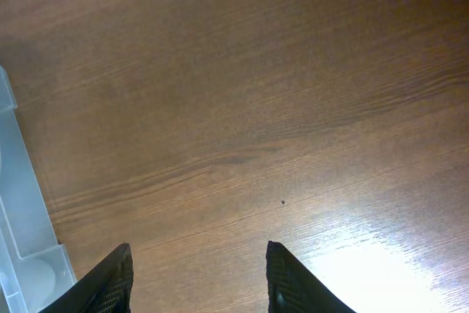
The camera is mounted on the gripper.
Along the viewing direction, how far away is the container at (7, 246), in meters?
~0.268 metres
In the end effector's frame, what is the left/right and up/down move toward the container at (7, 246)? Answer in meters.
Left 0.179 metres, down 0.119 metres
